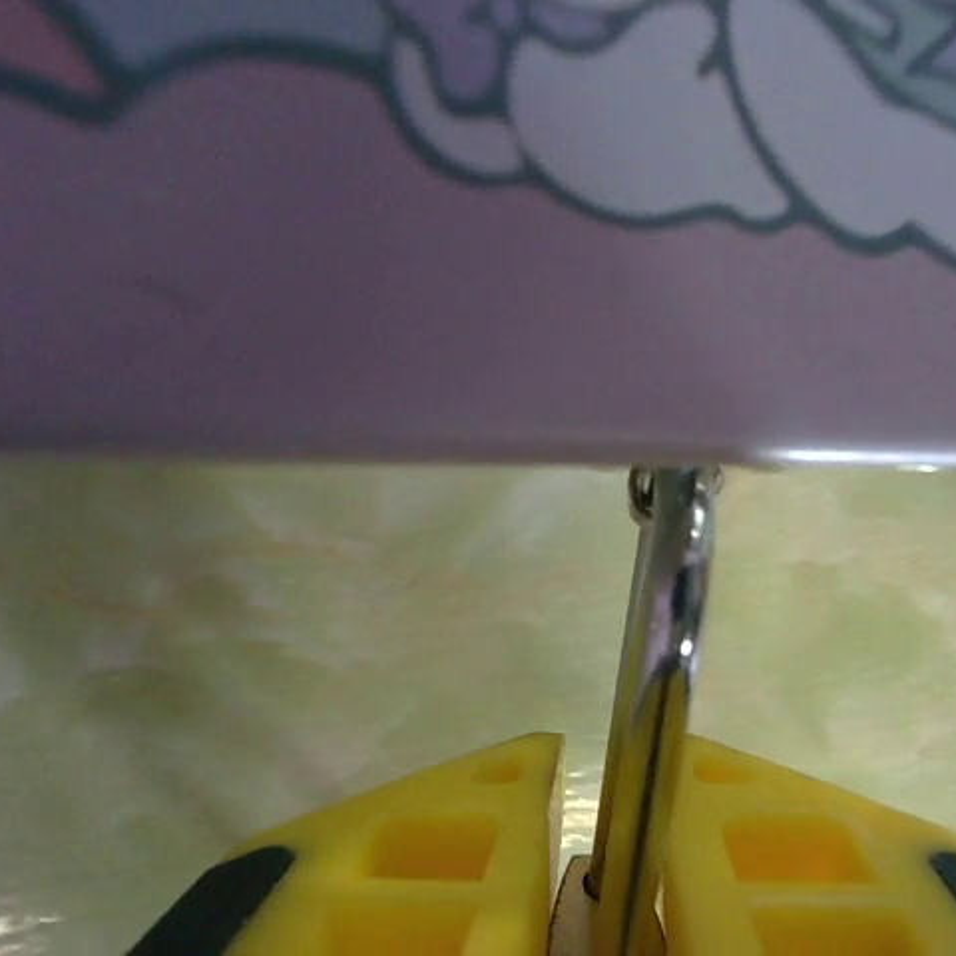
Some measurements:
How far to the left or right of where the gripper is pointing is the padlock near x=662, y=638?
right: 0.5cm

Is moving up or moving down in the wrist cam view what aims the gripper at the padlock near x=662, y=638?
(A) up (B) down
A

